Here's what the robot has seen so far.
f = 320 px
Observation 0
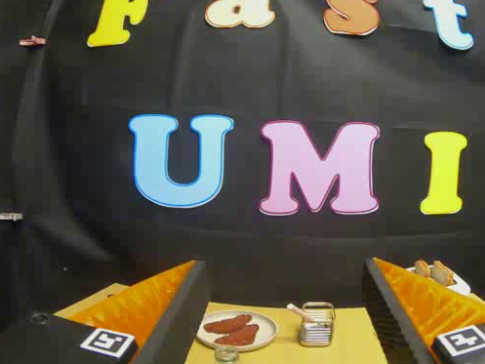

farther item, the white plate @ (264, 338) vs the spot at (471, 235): the spot at (471, 235)
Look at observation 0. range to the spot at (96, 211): 37.2 inches
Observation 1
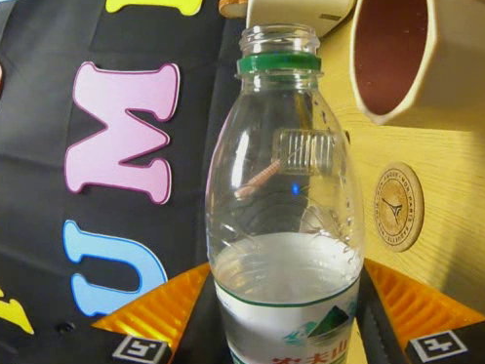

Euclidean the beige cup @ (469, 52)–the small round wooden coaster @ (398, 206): 9.1 inches
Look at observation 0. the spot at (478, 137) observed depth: 33.3 inches
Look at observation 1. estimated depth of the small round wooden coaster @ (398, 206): 10.8 inches
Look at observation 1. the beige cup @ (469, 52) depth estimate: 2.7 inches
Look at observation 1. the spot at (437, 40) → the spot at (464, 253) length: 7.3 inches
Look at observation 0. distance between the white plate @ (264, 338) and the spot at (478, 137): 37.7 inches
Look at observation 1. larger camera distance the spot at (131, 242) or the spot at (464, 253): the spot at (131, 242)
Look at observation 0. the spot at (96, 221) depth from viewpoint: 37.3 inches
